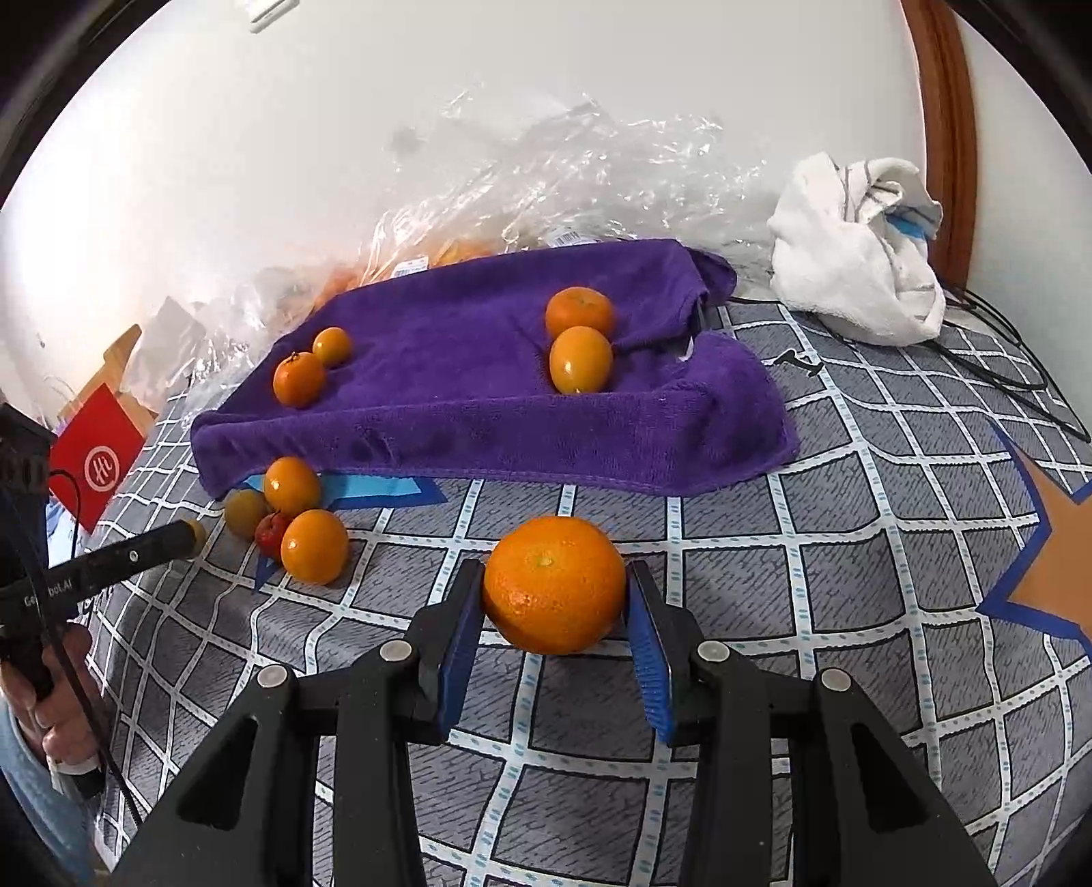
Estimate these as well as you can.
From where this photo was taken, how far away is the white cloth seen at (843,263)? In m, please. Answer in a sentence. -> Measured from the camera, the white cloth seen at (843,263) is 0.182 meters away.
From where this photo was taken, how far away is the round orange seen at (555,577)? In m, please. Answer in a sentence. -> Measured from the camera, the round orange seen at (555,577) is 0.101 meters away.
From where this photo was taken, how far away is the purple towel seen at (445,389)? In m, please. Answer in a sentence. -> Measured from the camera, the purple towel seen at (445,389) is 0.241 meters away.
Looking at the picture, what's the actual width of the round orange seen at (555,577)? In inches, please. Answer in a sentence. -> For the round orange seen at (555,577), the width is 1.5 inches.
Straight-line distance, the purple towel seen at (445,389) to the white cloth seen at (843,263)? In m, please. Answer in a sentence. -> The white cloth seen at (843,263) lies at a distance from the purple towel seen at (445,389) of about 0.252 meters.
